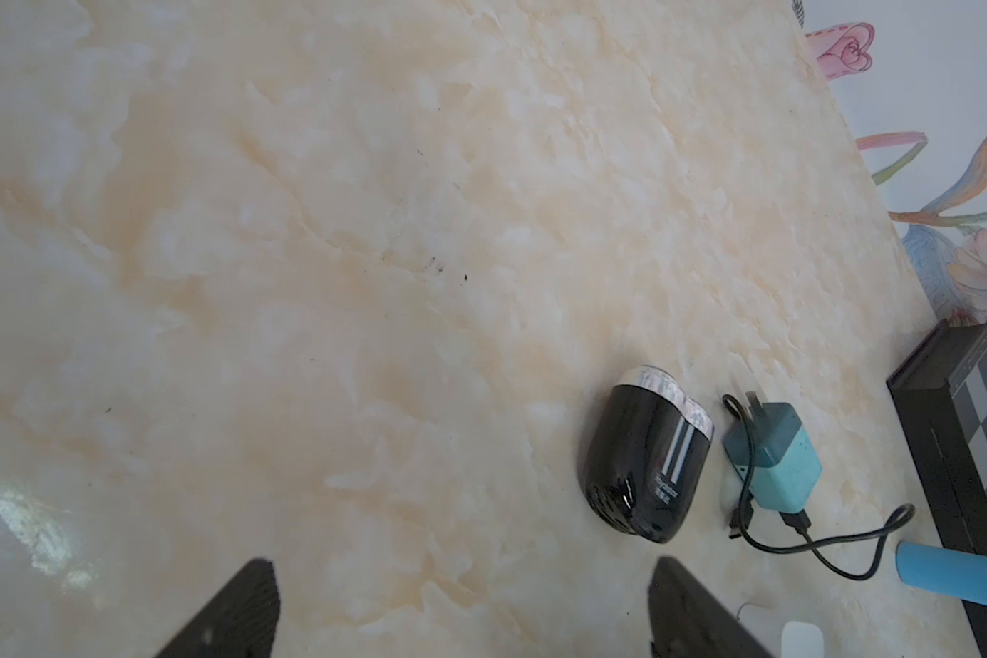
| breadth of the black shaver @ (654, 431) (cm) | 5 |
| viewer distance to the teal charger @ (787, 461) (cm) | 27 |
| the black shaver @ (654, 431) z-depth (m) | 0.22 |
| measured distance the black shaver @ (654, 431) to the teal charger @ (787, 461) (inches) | 4 |
